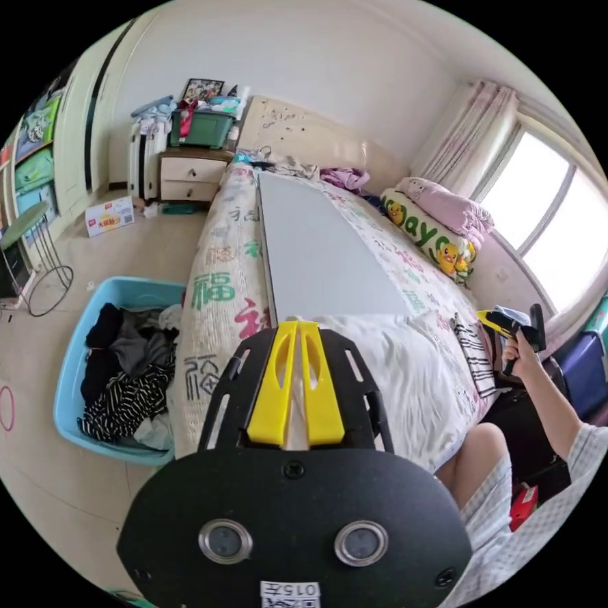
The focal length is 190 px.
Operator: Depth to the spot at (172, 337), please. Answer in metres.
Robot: 0.774m
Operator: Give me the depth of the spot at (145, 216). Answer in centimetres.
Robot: 150.1cm
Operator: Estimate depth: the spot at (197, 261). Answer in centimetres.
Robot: 57.7cm
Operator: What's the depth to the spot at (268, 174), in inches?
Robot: 61.0in
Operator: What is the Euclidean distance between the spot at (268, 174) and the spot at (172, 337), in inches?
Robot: 62.7in
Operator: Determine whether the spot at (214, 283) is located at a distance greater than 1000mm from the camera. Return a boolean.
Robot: false
